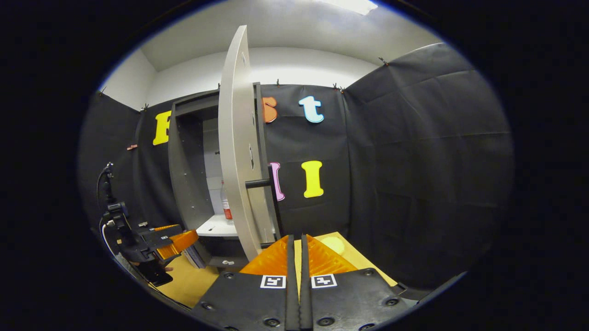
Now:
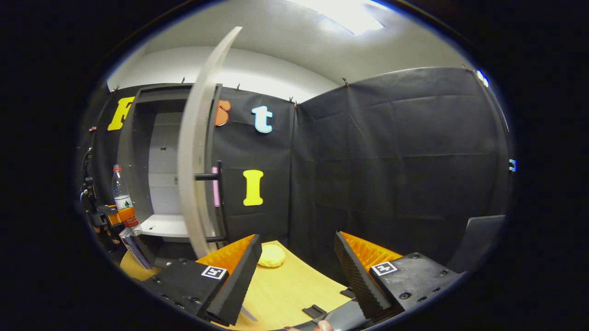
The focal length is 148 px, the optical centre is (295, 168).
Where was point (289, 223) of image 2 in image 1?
[351, 212]
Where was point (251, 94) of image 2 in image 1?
[293, 87]
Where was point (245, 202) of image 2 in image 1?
[306, 194]
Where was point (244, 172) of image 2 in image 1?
[302, 164]
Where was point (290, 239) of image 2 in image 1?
[351, 229]
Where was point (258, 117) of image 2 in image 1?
[307, 108]
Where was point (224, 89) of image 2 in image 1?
[263, 86]
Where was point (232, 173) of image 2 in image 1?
[291, 167]
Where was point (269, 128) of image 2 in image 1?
[321, 116]
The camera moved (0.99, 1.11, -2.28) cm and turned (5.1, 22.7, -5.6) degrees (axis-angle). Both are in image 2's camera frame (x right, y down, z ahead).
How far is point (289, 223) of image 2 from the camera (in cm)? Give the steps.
Match in image 1: (351, 212)
Lens distortion: too large to triangulate
Estimated depth ≈ 119.4 cm
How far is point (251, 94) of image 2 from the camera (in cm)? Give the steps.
Match in image 1: (293, 87)
Lens distortion: too large to triangulate
Estimated depth ≈ 106.4 cm
